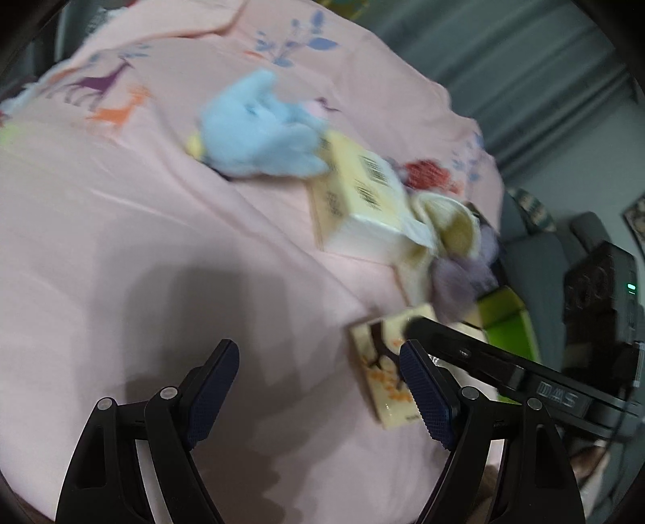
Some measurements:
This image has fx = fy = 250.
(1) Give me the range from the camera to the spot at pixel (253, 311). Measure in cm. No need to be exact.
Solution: 14 cm
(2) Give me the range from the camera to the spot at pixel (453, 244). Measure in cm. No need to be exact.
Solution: 23 cm
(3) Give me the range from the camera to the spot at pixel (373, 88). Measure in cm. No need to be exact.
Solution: 44 cm
